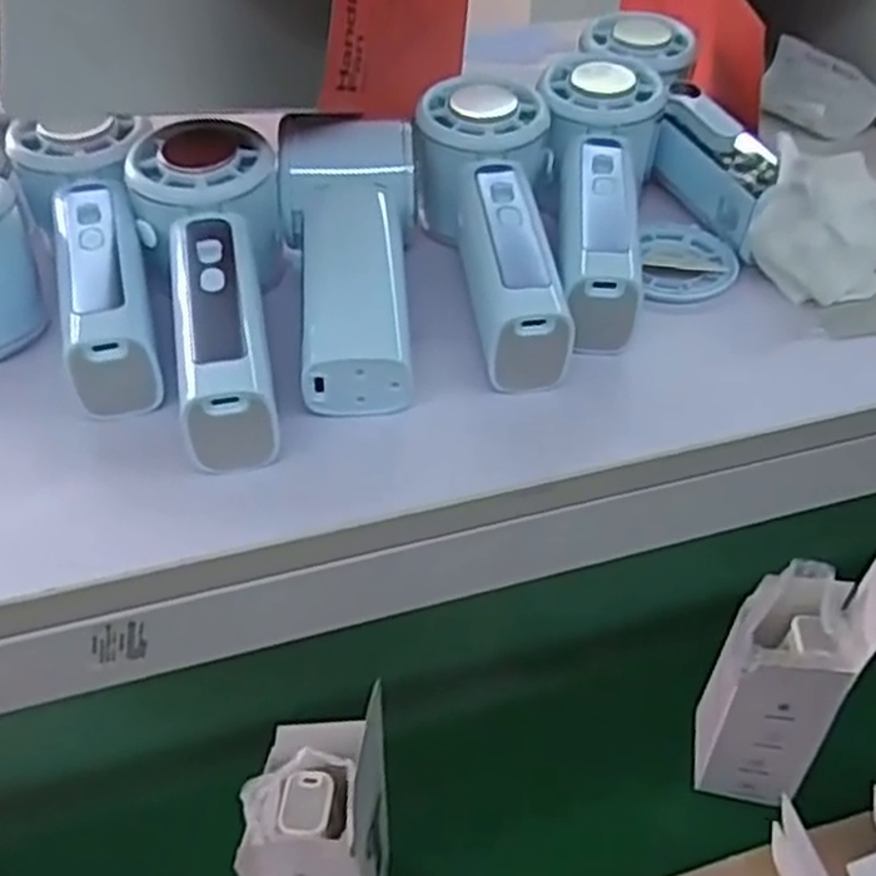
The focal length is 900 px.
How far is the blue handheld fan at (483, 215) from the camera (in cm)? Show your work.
Endpoints: (473, 75), (510, 393)
True span: about 13.2 cm
Span in pixels = sqrt((510 - 473)^2 + (393 - 75)^2) = 320 px
Distance from the camera = focal length * true span / span in pixels = 900 * 13.2 / 320 = 37.1 cm
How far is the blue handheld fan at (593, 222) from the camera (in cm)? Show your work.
Endpoints: (600, 55), (600, 352)
True span: about 12.9 cm
Span in pixels = 352 - 55 = 297 px
Distance from the camera = focal length * true span / span in pixels = 900 * 12.9 / 297 = 39.1 cm
